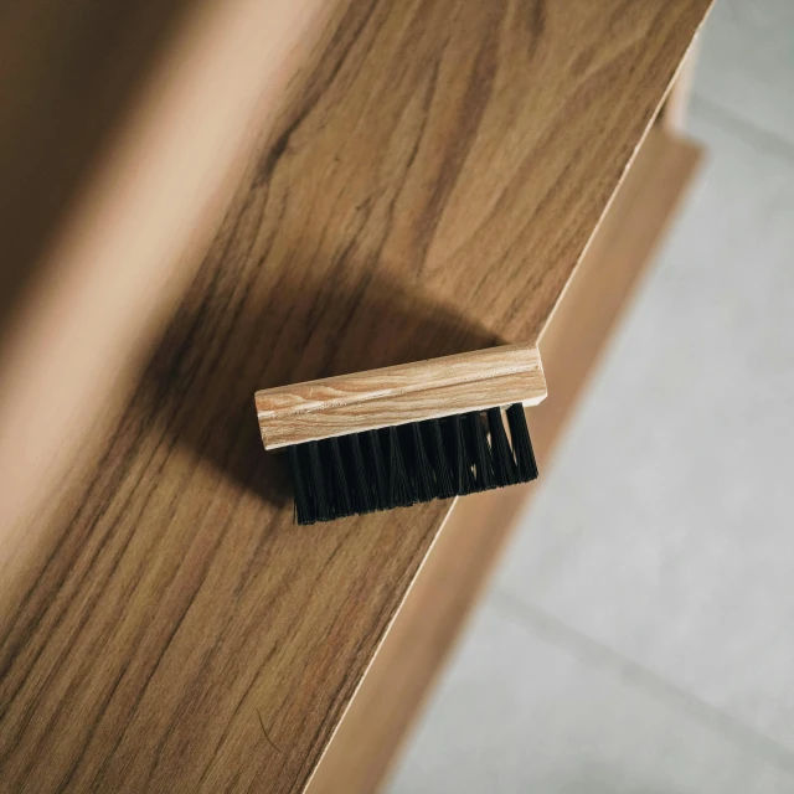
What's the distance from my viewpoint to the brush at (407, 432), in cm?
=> 37.7 cm
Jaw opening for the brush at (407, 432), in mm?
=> 45 mm
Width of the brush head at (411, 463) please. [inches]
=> 1.0 in
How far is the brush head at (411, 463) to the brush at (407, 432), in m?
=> 0.011 m
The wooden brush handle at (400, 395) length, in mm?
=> 93 mm
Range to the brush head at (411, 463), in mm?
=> 377 mm
